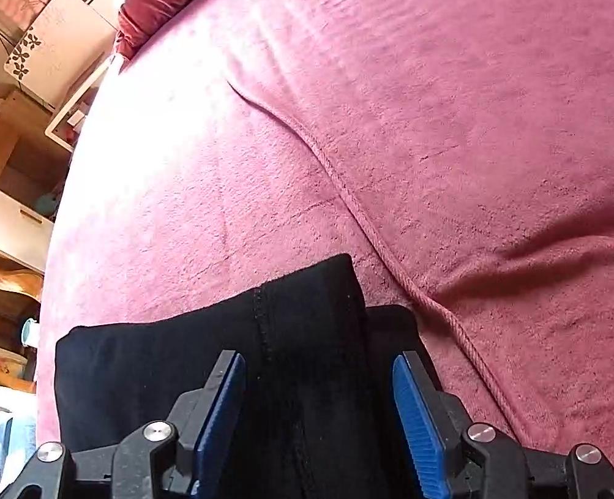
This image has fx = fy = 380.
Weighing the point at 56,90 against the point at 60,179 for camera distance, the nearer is the point at 56,90.
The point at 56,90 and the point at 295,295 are 2.06 metres apart.
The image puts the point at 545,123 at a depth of 0.20 metres.
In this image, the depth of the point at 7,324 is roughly 1.36 metres.
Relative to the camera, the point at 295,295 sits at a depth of 0.14 metres.
